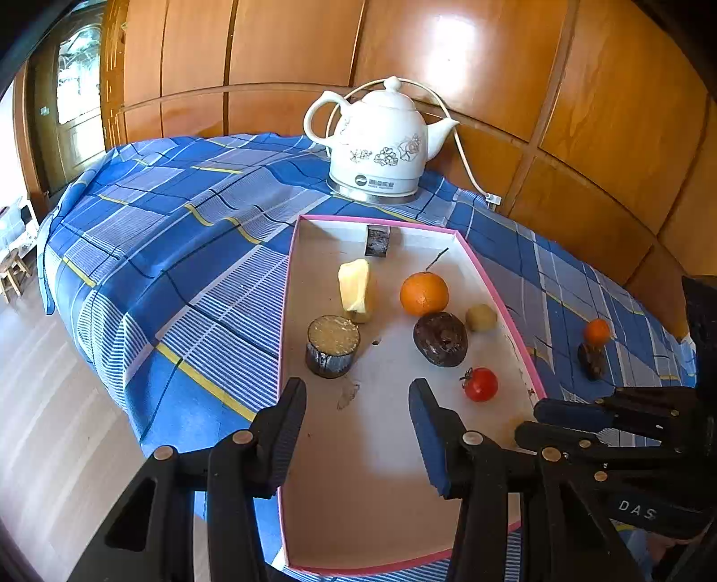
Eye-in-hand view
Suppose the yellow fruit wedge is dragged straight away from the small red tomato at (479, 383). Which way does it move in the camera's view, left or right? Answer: left
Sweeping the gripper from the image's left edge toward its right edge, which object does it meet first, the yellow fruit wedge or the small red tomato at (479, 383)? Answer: the yellow fruit wedge
